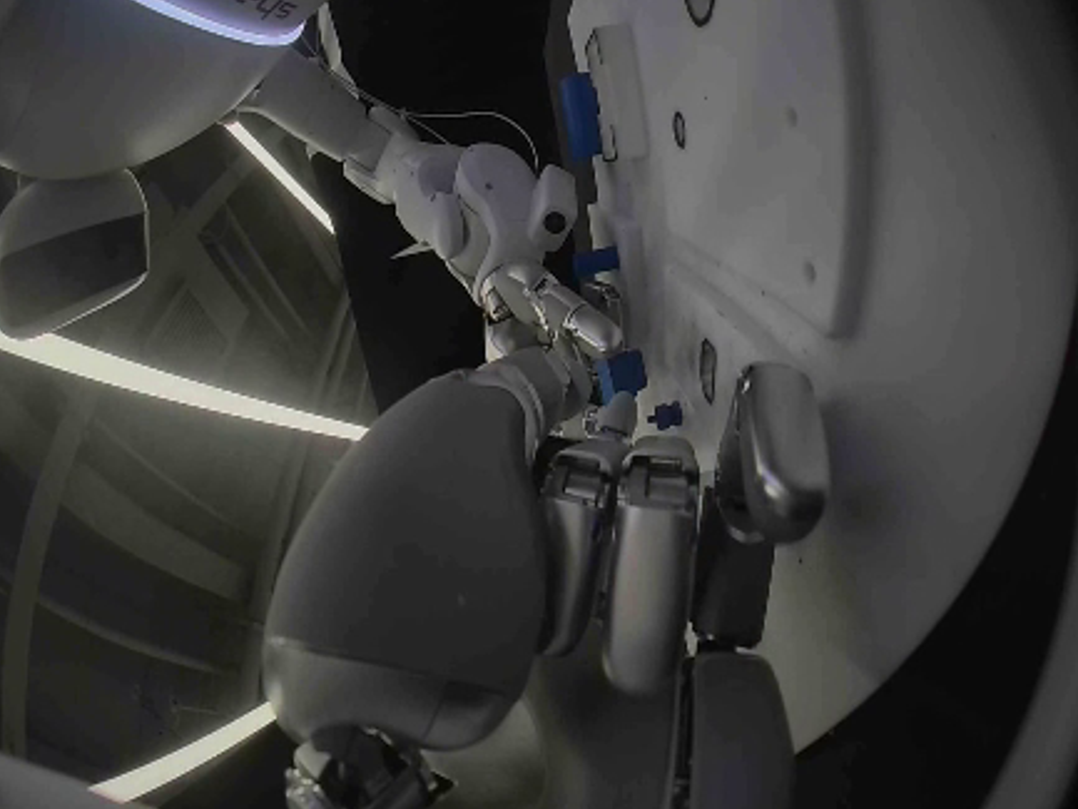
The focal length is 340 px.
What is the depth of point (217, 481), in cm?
181.4
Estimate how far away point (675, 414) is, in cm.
19.8
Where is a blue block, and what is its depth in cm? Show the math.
Position in the image: (578, 100)
Opposite edges: (575, 76), (585, 160)
Apparent span = sqrt((585 - 575)^2 + (160 - 76)^2) = 85 px
True span ≈ 5.4 cm
Depth = focal length * true span / apparent span = 340 * 5.4 / 85 = 21.6 cm
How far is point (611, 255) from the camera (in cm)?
24.6
